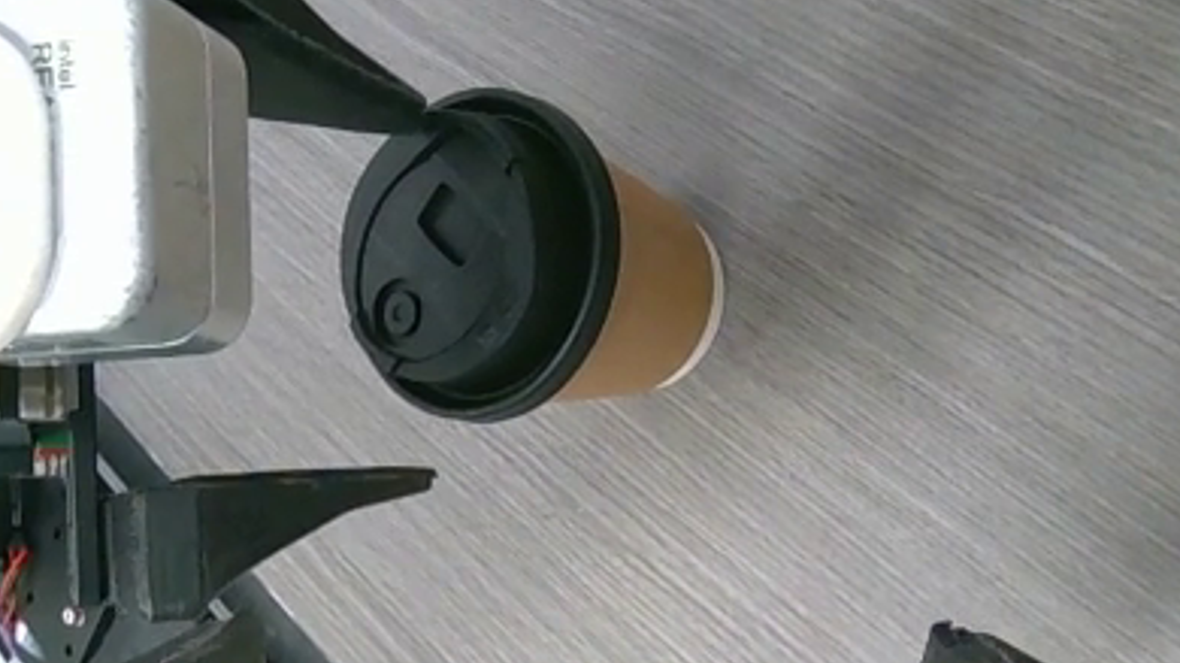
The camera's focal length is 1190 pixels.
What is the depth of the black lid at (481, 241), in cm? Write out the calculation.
Actual size ≈ 8.6 cm
Opposite edges: (481, 92), (481, 419)
Size in the image = 419 - 92 = 327 px
Distance from the camera = focal length · actual size / size in the image = 1190 · 8.6 / 327 = 31.3 cm
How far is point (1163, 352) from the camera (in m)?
0.309
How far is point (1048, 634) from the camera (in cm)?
32.7
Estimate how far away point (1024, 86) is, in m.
0.326
